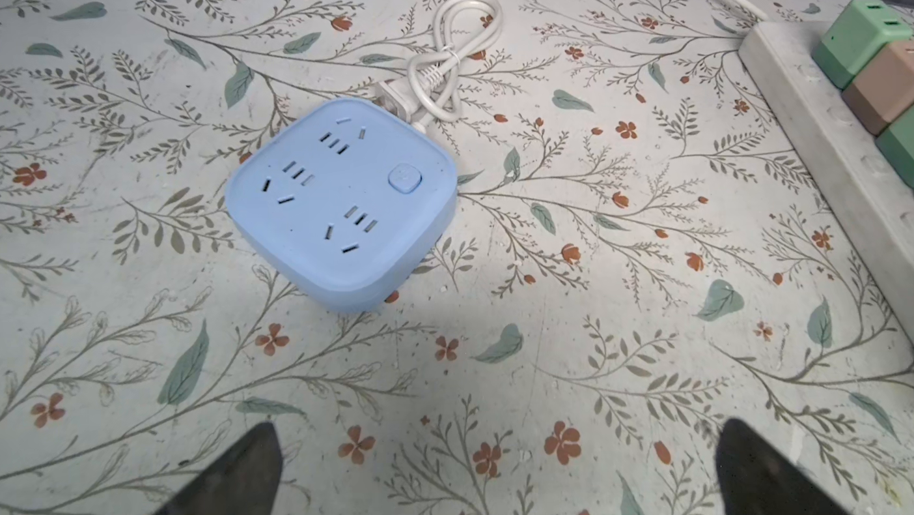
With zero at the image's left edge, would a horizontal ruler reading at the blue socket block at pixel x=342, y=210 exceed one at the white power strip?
No.

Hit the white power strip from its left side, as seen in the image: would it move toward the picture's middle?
No.

